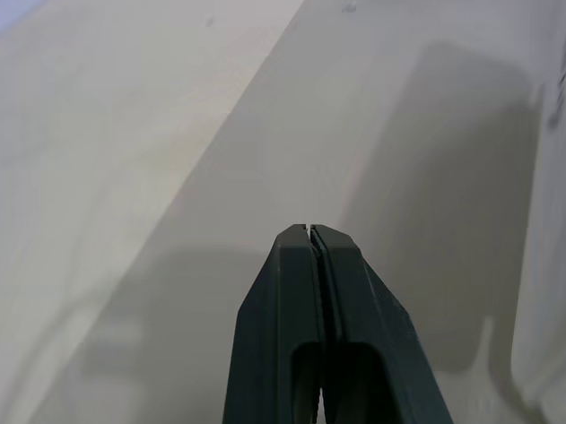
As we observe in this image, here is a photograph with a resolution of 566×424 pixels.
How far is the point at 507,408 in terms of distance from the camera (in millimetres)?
105

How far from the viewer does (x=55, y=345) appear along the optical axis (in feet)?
0.527

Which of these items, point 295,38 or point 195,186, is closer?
point 195,186

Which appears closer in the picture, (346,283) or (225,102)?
(346,283)

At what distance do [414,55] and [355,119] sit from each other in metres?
0.075

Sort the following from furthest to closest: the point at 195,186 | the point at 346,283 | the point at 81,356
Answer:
the point at 195,186 → the point at 81,356 → the point at 346,283

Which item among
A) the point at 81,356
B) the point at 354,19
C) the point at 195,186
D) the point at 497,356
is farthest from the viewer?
the point at 354,19

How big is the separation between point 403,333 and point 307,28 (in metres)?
0.297

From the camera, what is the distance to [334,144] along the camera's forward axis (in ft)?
0.657

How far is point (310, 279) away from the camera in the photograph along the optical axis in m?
0.070

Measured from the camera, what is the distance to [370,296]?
66 mm

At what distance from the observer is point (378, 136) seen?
19.6 cm

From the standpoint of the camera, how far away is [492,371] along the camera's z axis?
0.111 meters

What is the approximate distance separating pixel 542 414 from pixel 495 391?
12 mm

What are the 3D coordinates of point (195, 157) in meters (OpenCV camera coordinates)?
(-0.056, -0.035, 0.226)

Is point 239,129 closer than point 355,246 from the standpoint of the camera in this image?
No

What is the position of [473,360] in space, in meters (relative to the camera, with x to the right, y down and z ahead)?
(0.062, 0.049, 0.114)

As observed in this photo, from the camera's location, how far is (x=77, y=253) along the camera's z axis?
0.641 ft

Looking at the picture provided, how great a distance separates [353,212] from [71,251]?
157 millimetres

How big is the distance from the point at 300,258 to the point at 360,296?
0.049ft

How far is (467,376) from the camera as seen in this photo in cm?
11.1

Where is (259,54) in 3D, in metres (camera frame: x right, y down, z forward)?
(-0.019, -0.130, 0.291)
